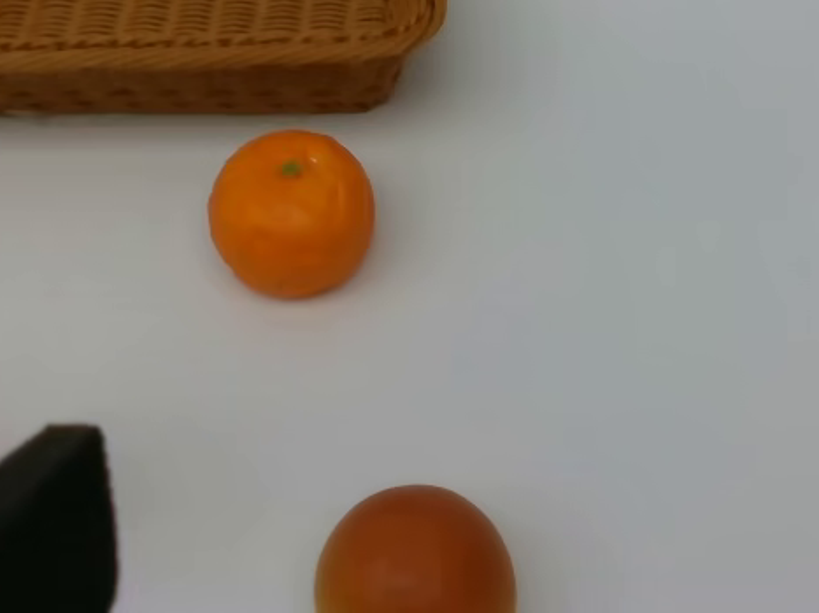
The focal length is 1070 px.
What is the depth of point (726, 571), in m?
0.38
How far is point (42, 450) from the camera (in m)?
0.11
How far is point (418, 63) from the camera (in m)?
0.56
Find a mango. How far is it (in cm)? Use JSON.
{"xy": [418, 554], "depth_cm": 32.6}
